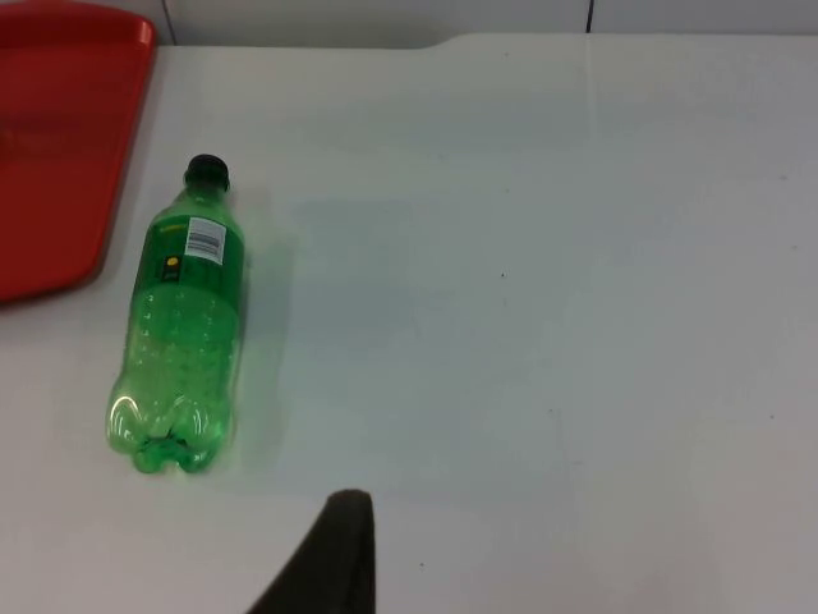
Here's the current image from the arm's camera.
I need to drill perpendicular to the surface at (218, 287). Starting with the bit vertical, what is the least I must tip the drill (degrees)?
52
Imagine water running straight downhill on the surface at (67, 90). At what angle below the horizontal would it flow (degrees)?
0
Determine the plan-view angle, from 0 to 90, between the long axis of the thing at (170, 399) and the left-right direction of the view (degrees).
89
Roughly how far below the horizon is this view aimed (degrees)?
49
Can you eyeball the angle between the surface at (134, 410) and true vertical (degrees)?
70
